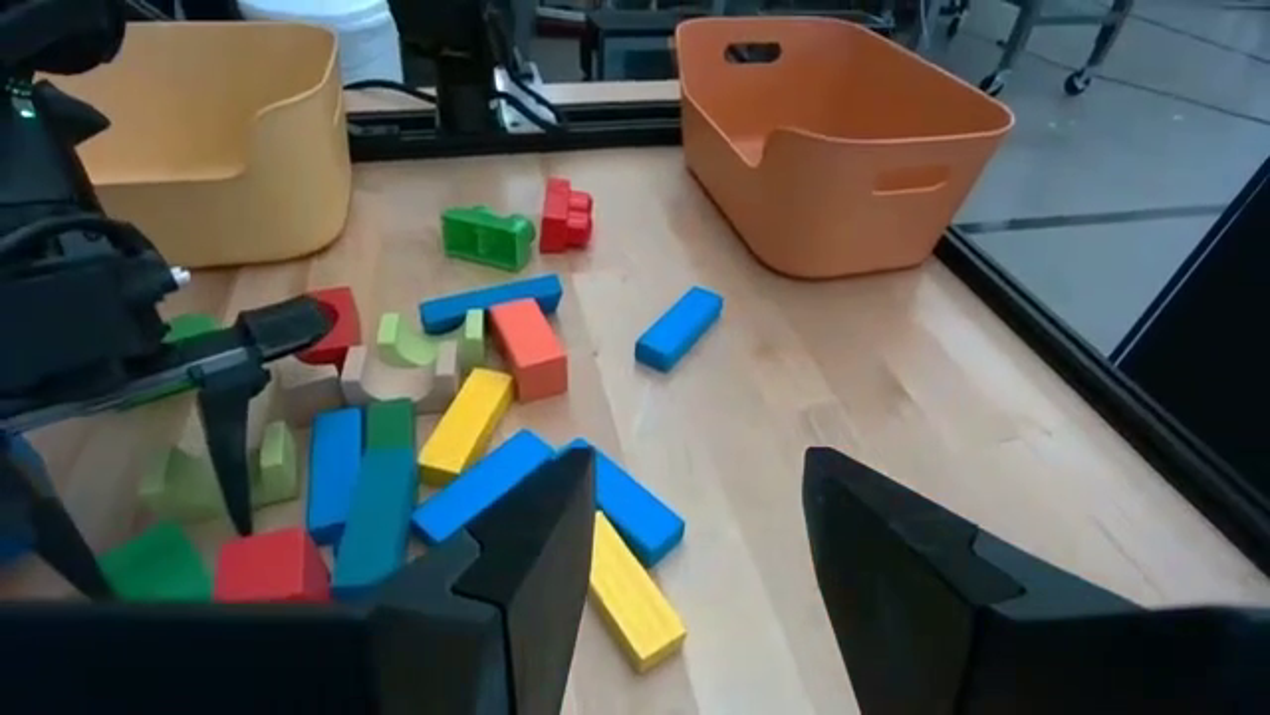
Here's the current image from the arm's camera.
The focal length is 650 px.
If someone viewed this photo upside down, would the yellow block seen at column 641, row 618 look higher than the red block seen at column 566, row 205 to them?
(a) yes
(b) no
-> a
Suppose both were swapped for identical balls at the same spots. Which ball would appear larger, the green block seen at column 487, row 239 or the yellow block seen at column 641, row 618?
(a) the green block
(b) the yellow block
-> b
